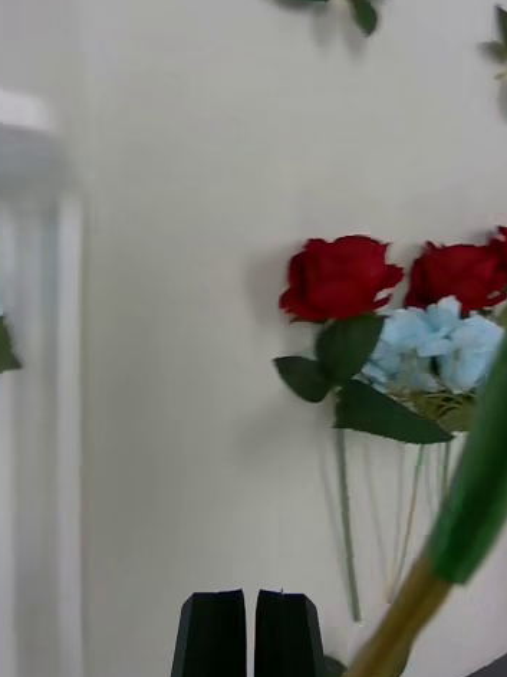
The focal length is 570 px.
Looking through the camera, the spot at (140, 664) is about 0.403 meters away.
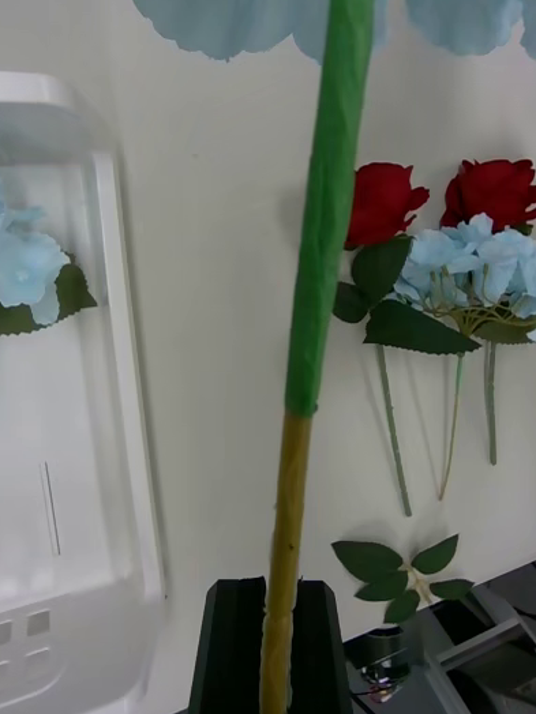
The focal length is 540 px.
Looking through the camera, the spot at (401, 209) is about 0.414 meters away.
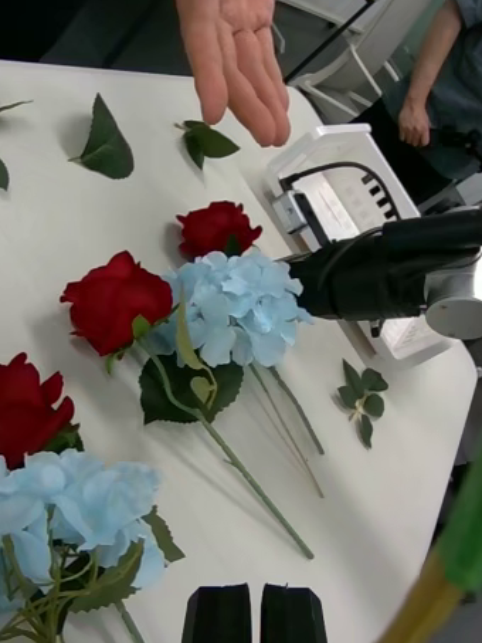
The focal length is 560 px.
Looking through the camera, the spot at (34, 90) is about 0.569 meters away.
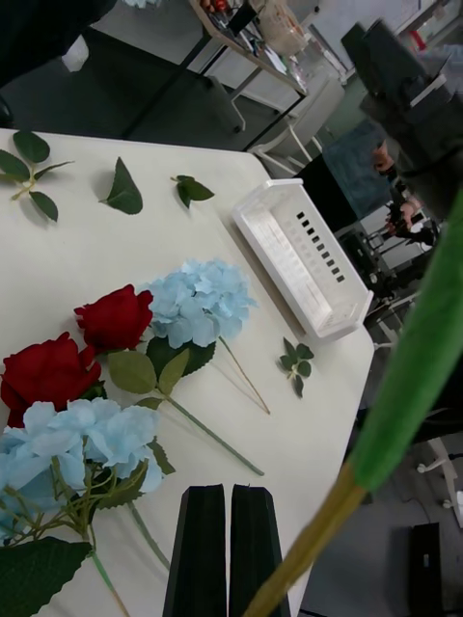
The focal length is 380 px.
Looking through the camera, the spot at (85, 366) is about 0.355 meters away.
